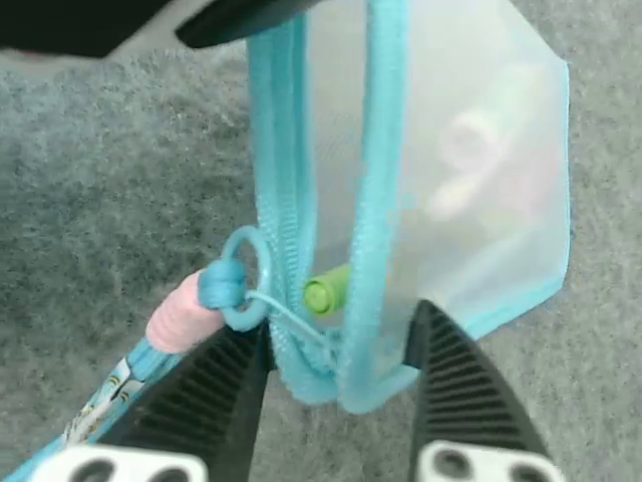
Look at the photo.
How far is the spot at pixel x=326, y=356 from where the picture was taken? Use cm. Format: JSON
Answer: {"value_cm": 12}
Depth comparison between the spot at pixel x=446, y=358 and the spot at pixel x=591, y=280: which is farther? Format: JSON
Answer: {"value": "spot at pixel x=591, y=280"}
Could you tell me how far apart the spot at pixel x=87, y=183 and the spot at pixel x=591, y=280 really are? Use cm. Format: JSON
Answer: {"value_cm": 27}
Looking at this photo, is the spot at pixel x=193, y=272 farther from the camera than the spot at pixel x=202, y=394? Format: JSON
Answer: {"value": true}
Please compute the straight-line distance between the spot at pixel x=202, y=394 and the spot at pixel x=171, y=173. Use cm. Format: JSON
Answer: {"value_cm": 12}
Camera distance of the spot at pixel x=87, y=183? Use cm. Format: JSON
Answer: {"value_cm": 18}
